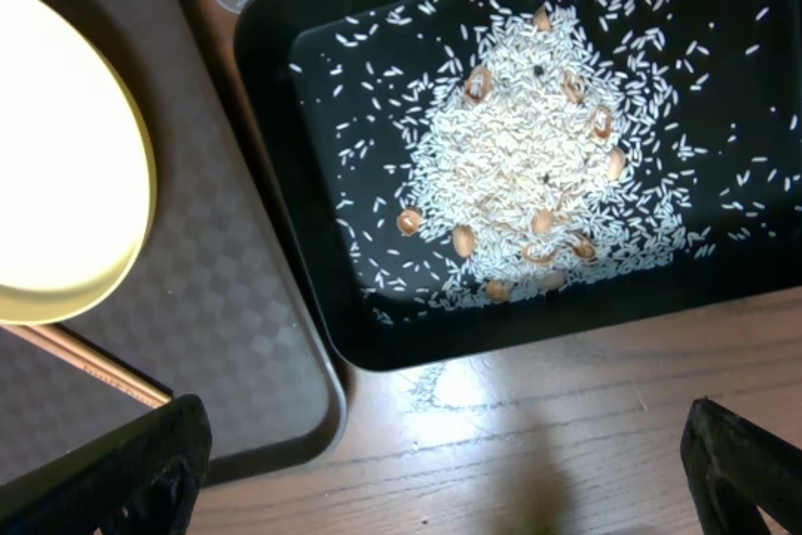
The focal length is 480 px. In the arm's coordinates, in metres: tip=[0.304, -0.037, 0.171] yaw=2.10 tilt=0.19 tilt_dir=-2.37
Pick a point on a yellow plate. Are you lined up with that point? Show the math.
Yellow plate: pixel (63, 179)
Going straight down, the gripper lands at: (456, 250)
Gap right in the image ≈ -0.226 m
Gap up in the image ≈ 0.038 m
Image right, in the arm's axes = (cos(yaw), sin(yaw)) = (cos(2.10), sin(2.10)) = (-0.505, 0.863)
Image up, in the arm's axes = (-sin(yaw), cos(yaw)) = (-0.863, -0.505)
Move = gap right × image right + gap up × image up = -0.226 × (-0.505, 0.863) + 0.038 × (-0.863, -0.505) = (0.081, -0.214) m
New position = tip + move = (0.304, -0.037) + (0.081, -0.214) = (0.385, -0.251) m
Length of the move = √(0.081² + (-0.214)²) = 0.229 m
Lined up (within 0.02 m)? 0.229 ≥ 0.02, so no
